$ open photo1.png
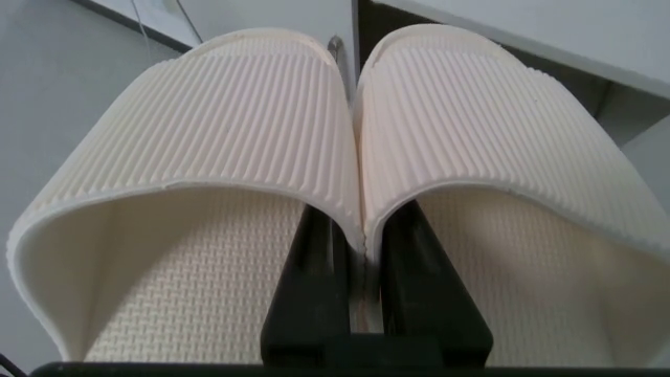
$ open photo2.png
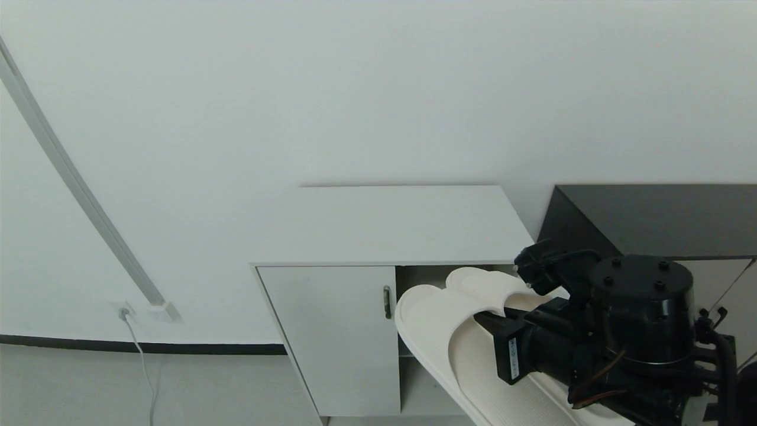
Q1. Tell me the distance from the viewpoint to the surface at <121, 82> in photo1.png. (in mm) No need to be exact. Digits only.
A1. 1380

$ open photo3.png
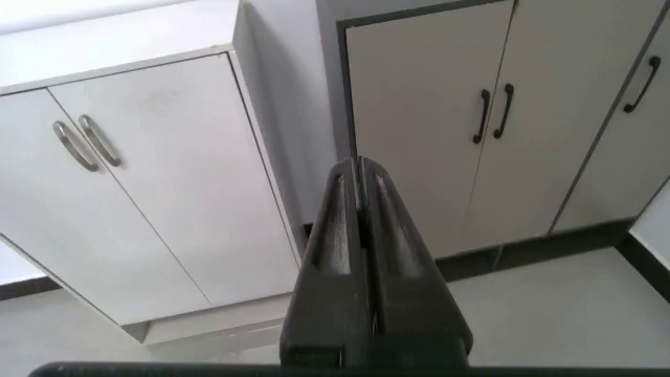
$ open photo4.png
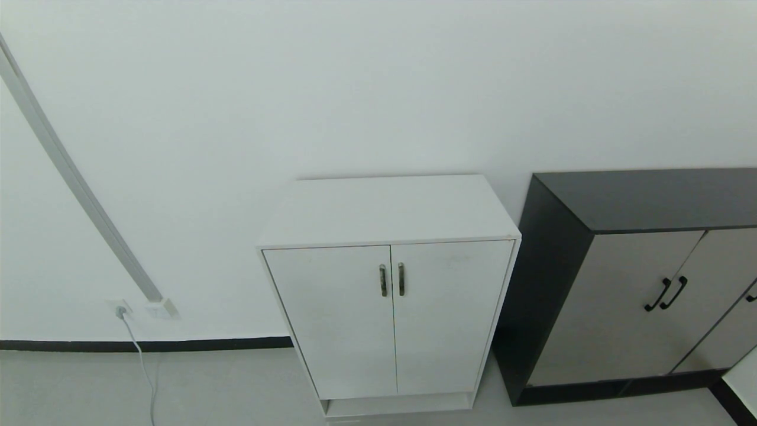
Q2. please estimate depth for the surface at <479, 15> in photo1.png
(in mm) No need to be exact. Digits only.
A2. 309

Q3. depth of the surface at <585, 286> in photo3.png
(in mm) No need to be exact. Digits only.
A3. 1081

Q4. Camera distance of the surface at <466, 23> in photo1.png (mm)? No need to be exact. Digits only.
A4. 308

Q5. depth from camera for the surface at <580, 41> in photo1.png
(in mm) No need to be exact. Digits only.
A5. 285

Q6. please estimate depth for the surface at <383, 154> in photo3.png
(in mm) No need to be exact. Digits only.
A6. 742

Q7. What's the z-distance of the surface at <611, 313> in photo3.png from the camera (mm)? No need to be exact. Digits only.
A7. 1027

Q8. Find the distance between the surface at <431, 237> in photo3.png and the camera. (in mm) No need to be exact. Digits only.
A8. 1044

